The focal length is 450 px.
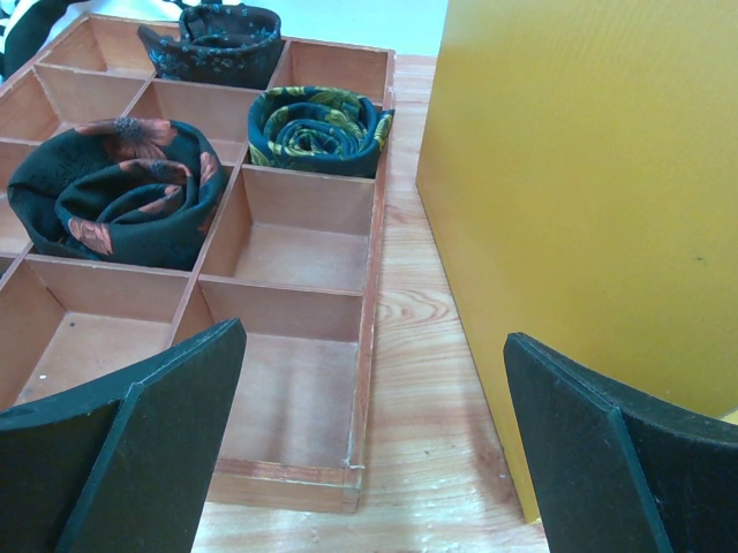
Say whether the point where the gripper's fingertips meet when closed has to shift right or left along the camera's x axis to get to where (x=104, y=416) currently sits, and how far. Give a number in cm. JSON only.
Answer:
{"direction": "left", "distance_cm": 4.4}

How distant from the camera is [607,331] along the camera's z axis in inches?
5.44

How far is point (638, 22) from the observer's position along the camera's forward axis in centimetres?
11.8

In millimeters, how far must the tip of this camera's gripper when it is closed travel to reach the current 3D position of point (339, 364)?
102

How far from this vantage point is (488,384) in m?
0.235

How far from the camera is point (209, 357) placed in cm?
11.9

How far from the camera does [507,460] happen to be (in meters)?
0.217

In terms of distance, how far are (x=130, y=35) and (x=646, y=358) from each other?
438 mm

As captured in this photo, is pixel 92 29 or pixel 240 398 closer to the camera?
pixel 240 398

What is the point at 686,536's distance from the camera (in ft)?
0.215

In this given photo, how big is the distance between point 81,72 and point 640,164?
362mm

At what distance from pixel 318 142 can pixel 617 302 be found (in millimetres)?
220

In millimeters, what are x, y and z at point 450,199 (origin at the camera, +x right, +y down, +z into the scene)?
(45, -48, 270)

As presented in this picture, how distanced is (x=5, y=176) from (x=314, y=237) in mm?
197

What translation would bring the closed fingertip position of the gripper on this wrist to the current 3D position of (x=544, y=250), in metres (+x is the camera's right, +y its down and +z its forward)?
(0.065, -0.030, 0.022)

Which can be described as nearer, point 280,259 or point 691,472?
point 691,472

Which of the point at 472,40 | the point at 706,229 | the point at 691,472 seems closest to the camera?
the point at 691,472

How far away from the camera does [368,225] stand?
298mm

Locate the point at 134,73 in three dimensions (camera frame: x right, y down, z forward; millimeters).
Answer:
(-211, -181, 388)

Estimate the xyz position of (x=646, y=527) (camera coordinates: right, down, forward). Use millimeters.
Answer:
(44, 40, 72)

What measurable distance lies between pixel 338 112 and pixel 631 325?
0.242 metres

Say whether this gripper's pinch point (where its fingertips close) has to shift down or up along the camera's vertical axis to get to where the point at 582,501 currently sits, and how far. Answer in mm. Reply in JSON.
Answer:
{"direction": "down", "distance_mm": 28}

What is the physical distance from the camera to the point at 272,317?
241 mm

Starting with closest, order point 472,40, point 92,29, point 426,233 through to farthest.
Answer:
1. point 472,40
2. point 426,233
3. point 92,29

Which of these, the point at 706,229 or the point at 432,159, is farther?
the point at 432,159

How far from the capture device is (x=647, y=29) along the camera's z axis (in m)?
0.115

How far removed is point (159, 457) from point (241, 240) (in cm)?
20.3
